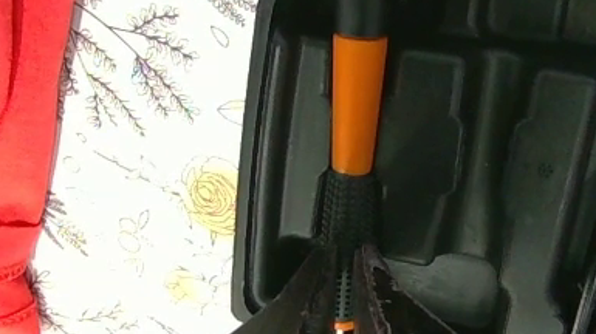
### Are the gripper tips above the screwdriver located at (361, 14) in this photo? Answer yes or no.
No.

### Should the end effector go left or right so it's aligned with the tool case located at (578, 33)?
Right.

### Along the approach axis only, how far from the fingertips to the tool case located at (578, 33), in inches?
Approximately 1.0 inches.

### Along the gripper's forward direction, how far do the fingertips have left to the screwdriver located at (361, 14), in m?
Approximately 0.022 meters.

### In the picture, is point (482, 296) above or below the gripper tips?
Below.

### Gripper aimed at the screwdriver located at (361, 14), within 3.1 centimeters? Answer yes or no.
No.

